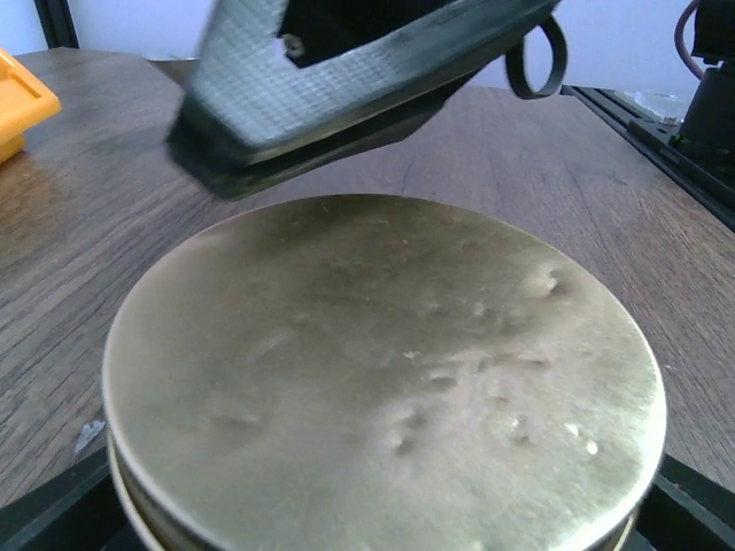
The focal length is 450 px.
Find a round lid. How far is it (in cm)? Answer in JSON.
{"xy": [342, 372], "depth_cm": 6.8}
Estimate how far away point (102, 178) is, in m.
0.268
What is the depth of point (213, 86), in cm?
6.6
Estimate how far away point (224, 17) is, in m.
0.065
